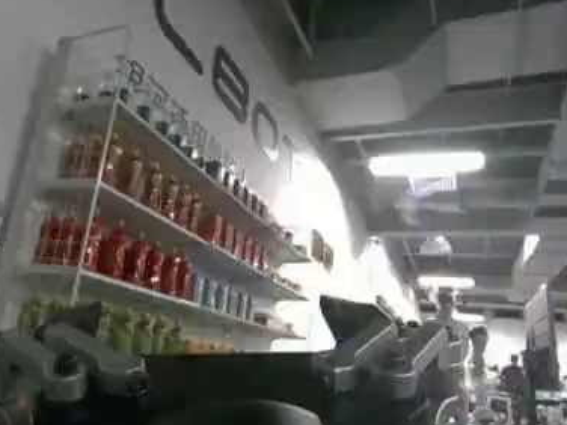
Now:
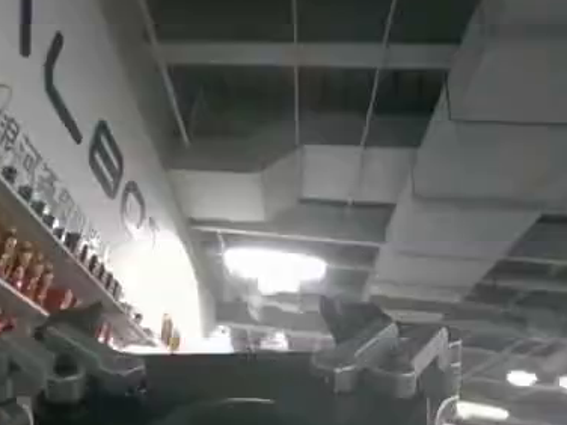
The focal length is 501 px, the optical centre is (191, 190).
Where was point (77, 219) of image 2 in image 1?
[213, 147]
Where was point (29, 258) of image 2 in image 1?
[176, 190]
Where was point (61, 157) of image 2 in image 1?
[186, 90]
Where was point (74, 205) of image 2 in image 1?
[208, 135]
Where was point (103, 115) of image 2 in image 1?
[219, 40]
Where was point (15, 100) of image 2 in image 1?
[134, 41]
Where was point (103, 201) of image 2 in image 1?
[234, 126]
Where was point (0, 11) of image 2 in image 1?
out of view
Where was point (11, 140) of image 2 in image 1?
[138, 82]
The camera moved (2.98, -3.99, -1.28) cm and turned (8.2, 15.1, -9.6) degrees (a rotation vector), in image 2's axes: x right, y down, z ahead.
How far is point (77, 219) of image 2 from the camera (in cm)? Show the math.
Same point in image 1: (213, 147)
Lens distortion: small
With the camera's turn undone = (213, 147) rotated by (-8.2, -15.1, 9.6) degrees = (81, 212)
Disparity in y = 212 − 219 = -7 px, too small to triangulate
Estimated depth ≈ 350.3 cm
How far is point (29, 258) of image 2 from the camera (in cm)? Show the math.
Same point in image 1: (176, 190)
Lens distortion: small
With the camera's turn undone = (176, 190) rotated by (-8.2, -15.1, 9.6) degrees = (33, 250)
Disparity in y = 250 − 258 = -8 px, too small to triangulate
Estimated depth ≈ 235.7 cm
